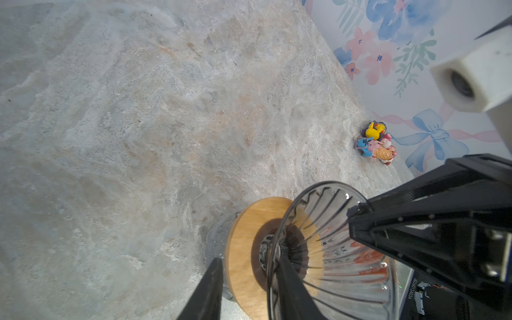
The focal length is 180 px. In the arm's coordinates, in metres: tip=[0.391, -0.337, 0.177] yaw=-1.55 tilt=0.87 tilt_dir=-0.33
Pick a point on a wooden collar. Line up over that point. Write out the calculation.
Wooden collar: pixel (243, 243)
Where the gripper would land: (203, 245)
Error right in the image ≈ 0.017 m
Error up in the image ≈ 0.007 m
Image right, in the arm's axes = (cos(yaw), sin(yaw)) = (cos(-1.55), sin(-1.55)) = (0.021, -1.000)
Image up, in the arm's axes = (-sin(yaw), cos(yaw)) = (1.000, 0.021)
Move = error right × image right + error up × image up = 0.017 × (0.021, -1.000) + 0.007 × (1.000, 0.021) = (0.007, -0.017) m
Target = tip + move = (0.391, -0.337) + (0.007, -0.017) = (0.398, -0.354) m
Length of the move = √(0.007² + (-0.017)²) = 0.018 m
Lined up to begin with (within 0.02 m)? 0.018 < 0.02, so yes
